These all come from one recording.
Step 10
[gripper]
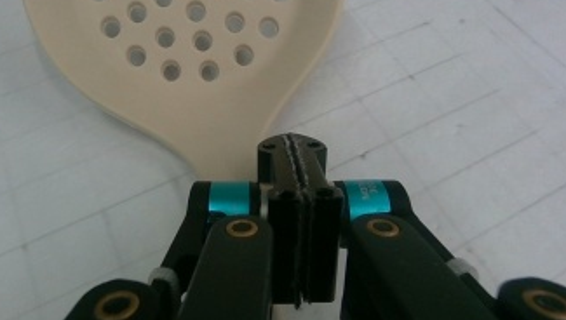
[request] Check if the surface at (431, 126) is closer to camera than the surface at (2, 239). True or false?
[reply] false
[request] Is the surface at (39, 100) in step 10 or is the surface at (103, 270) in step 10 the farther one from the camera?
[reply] surface at (39, 100) in step 10
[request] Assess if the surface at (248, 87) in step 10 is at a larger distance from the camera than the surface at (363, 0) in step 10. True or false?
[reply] false
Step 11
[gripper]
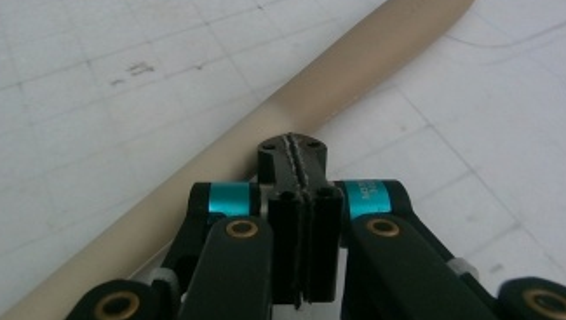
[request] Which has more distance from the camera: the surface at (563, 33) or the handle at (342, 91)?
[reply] surface at (563, 33)
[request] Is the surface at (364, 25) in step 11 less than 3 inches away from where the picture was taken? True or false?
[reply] false
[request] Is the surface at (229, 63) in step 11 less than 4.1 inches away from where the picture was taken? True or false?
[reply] false
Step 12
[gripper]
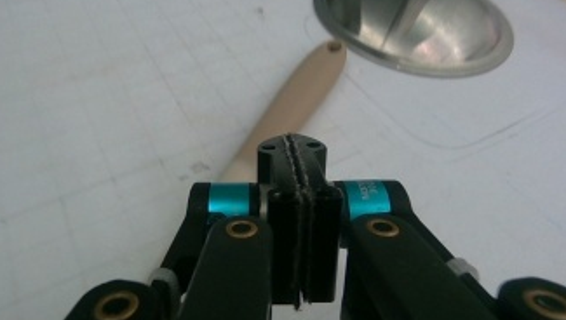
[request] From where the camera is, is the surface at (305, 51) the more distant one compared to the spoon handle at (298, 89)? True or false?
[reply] true
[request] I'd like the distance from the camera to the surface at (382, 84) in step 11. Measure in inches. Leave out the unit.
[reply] 5.4
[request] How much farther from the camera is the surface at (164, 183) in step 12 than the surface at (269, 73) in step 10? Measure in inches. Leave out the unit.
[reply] 2.4
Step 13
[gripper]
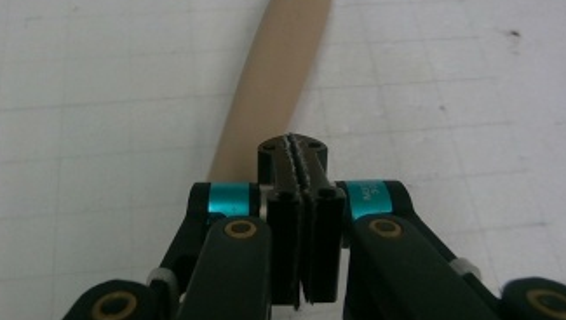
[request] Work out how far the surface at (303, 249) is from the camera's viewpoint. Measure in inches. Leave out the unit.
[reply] 3.1
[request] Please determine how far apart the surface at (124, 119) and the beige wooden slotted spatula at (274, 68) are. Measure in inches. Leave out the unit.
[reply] 2.3
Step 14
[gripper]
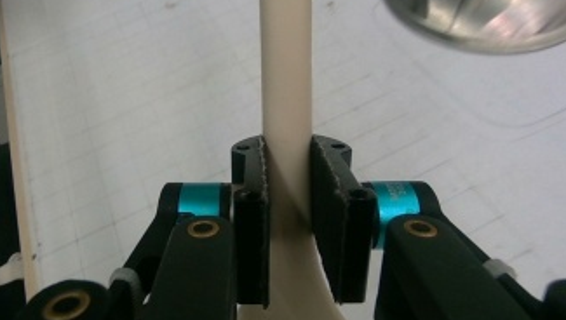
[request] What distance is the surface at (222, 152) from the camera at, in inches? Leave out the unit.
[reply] 9.4
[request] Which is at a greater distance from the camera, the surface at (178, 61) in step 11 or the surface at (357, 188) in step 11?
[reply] surface at (178, 61) in step 11
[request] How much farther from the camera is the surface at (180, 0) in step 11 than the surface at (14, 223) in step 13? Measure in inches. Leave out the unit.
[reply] 1.4
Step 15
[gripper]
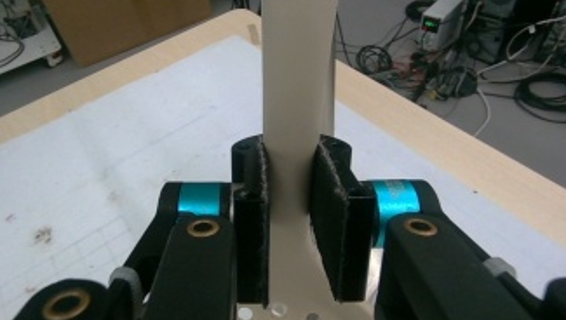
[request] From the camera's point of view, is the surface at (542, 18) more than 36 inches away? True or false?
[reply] true
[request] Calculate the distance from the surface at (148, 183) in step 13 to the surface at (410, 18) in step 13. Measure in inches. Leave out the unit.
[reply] 5.0
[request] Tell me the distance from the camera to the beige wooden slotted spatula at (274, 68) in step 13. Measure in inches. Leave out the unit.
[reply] 5.5
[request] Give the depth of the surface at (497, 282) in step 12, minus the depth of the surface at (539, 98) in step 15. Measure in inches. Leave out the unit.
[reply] -46.3
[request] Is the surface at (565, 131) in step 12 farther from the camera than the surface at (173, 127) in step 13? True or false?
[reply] true
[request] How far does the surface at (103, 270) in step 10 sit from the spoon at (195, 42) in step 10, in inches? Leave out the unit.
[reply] 2.9
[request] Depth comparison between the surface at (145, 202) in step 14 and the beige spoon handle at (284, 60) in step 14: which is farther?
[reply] surface at (145, 202) in step 14
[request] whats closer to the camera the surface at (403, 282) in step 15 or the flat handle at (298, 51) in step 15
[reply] surface at (403, 282) in step 15
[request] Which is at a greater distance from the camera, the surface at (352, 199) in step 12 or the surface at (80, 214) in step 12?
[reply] surface at (80, 214) in step 12
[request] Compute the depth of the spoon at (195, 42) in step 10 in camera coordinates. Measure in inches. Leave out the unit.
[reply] 4.5
